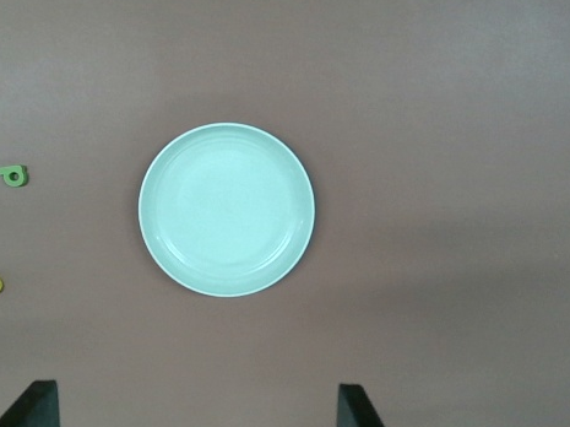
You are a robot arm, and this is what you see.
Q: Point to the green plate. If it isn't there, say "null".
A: (x=226, y=210)
